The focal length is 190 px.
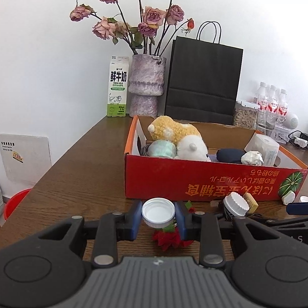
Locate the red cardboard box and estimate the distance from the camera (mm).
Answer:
(210, 184), 253 mm

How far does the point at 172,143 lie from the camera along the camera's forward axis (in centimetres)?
33.5

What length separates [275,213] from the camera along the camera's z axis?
9.83 inches

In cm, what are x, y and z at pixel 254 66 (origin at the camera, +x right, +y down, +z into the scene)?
(43.3, -38.2, 65.7)

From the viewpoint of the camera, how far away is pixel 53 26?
61.6 cm

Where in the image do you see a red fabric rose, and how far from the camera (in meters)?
(167,238), 0.170 meters

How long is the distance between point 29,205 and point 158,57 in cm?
56.9

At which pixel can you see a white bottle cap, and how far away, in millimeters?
[158, 212], 131 millimeters

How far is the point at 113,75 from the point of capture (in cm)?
62.4

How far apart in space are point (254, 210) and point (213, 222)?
0.198m

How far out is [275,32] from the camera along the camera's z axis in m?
0.576

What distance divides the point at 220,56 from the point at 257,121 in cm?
28.6

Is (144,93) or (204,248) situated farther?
(144,93)

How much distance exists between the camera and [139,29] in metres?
0.474

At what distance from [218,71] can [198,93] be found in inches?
4.48

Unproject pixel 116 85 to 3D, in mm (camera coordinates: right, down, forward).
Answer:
(-138, -248, 640)

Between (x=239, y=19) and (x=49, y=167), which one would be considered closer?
(x=239, y=19)

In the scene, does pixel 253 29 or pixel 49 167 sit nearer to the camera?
pixel 253 29

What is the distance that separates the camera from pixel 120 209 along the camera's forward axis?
24.1 cm

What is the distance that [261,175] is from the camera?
9.79 inches
